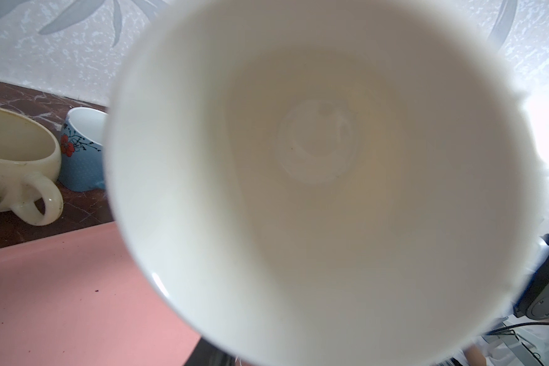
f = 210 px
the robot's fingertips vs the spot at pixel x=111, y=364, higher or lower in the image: Higher
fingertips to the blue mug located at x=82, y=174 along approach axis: 22.4 centimeters
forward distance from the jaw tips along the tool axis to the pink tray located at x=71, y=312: 9.1 centimeters
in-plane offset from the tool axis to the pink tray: Left by 22.4 centimeters, down by 13.3 centimeters
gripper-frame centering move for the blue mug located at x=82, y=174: Left by 27.9 centimeters, down by 3.5 centimeters
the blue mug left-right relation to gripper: Left
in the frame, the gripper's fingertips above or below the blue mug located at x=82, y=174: Below
